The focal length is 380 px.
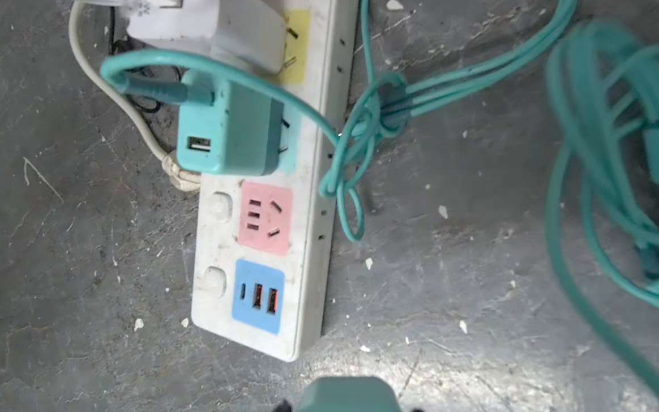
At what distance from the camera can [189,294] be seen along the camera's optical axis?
0.284 meters

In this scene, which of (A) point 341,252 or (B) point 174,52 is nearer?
(B) point 174,52

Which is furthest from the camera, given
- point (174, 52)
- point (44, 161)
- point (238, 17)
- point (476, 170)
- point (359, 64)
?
point (44, 161)

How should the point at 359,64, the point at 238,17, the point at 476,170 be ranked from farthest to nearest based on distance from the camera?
1. the point at 359,64
2. the point at 476,170
3. the point at 238,17

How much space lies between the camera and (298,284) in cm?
20.3

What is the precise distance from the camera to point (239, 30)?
0.534ft

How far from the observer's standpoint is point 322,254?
21.3cm

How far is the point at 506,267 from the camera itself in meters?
0.180

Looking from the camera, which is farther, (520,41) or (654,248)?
(520,41)

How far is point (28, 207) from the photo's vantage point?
0.375 metres

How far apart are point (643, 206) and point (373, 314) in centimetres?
13.9

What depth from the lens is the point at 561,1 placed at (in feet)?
0.513

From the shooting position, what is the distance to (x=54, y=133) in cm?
34.7

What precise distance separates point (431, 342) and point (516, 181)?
0.090 m

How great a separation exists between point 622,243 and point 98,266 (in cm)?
36.4

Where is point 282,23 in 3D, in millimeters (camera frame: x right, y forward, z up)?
(-22, 191, 84)

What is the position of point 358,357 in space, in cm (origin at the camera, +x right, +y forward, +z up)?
(1.7, 22.3, -8.3)

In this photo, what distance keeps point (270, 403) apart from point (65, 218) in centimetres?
23.9

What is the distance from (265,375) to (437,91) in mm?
198

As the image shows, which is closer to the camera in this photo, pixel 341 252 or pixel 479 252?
pixel 479 252

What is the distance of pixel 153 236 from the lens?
298 mm

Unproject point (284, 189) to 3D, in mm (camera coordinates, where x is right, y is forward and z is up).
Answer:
(-23, 203, 8)

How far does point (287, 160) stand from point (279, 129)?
0.050 feet
